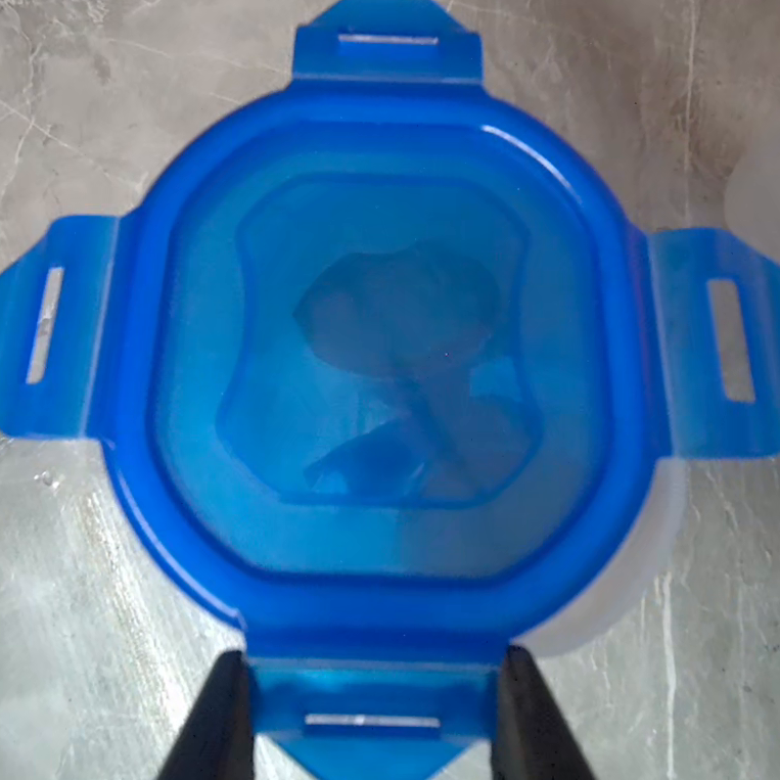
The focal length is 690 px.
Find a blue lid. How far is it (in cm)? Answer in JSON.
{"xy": [378, 354], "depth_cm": 10.0}
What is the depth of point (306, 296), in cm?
10.3
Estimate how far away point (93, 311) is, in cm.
10.2
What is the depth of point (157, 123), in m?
0.281
